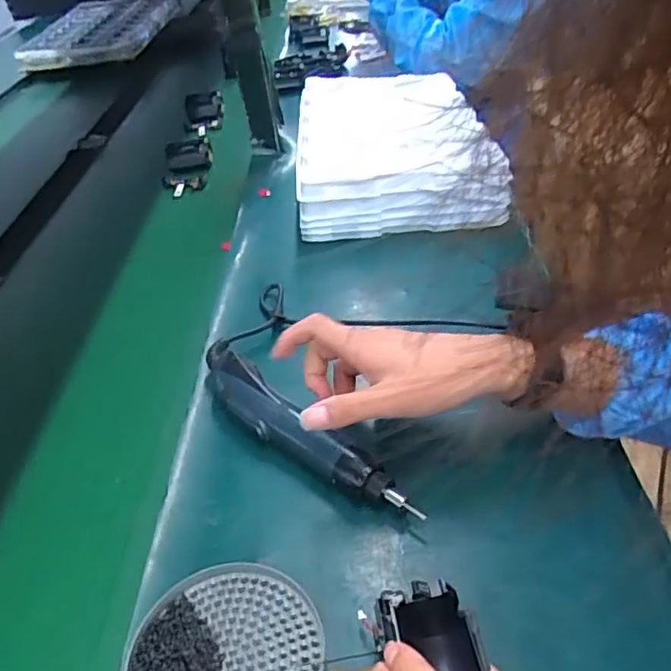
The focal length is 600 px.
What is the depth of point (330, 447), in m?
0.461
